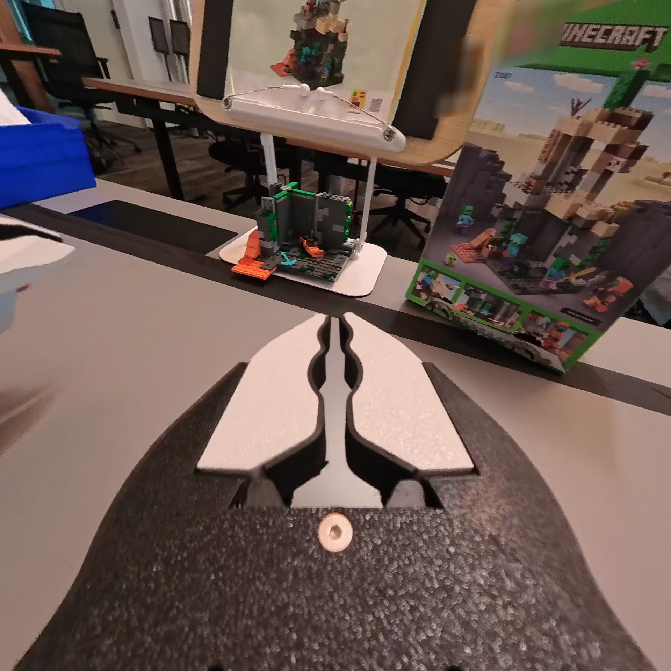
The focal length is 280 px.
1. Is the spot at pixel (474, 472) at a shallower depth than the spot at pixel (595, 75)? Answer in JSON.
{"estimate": true}
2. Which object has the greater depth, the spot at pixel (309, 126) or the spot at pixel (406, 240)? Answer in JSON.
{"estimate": "spot at pixel (406, 240)"}
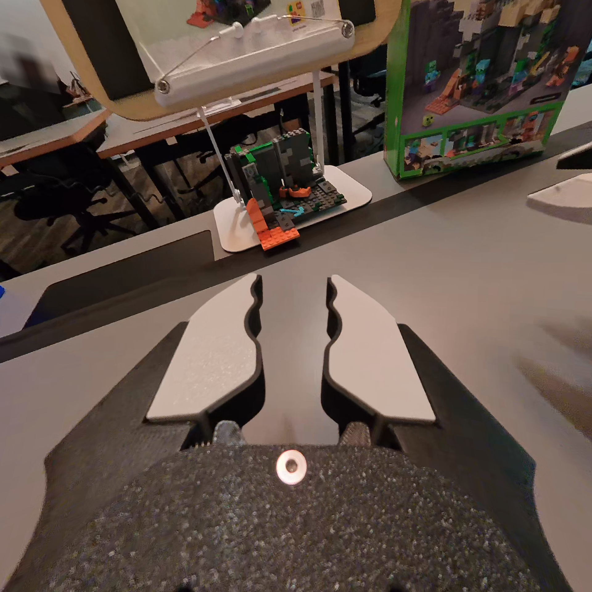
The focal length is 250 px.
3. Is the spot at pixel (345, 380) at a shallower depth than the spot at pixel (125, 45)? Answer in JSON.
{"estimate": true}
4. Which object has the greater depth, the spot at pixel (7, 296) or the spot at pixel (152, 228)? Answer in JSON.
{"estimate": "spot at pixel (152, 228)"}
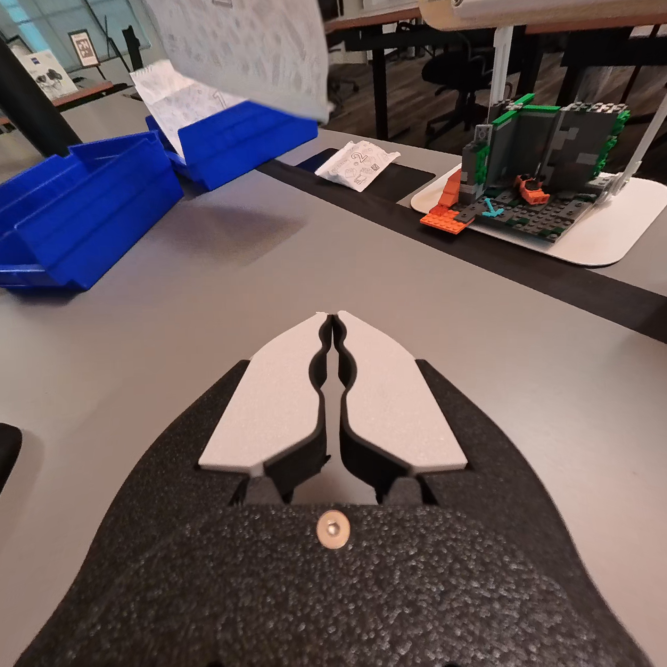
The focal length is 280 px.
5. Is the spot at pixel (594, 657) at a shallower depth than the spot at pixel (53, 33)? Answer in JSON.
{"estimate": true}
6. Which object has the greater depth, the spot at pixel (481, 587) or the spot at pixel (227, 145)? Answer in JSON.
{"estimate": "spot at pixel (227, 145)"}
